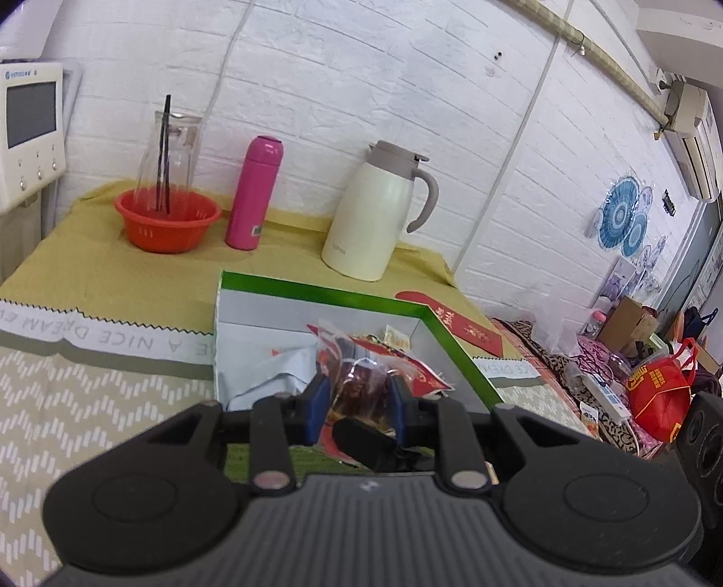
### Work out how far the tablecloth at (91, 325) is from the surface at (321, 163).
50.0 centimeters

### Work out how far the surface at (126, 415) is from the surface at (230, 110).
52.3 centimeters

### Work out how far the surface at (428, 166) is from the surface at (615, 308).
129.7 centimeters

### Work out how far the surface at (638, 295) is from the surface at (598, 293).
52.2 centimeters

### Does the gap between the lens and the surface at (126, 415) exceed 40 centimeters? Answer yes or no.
no

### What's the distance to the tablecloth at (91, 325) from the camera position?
26.2 centimeters

